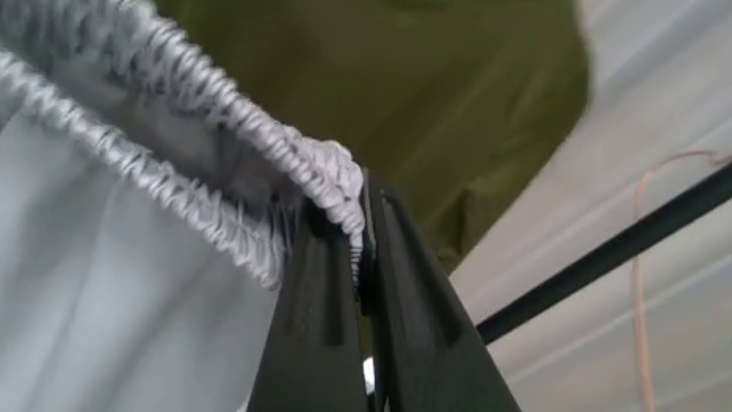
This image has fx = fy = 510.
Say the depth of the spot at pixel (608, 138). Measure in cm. approx. 100.5 centimeters
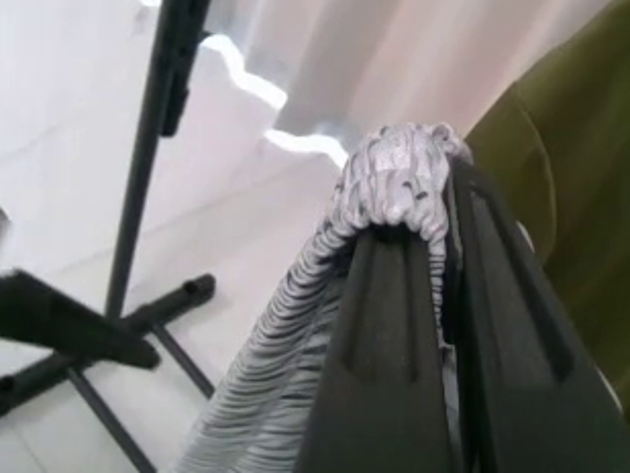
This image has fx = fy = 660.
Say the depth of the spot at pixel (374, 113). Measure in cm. approx. 136.2 centimeters
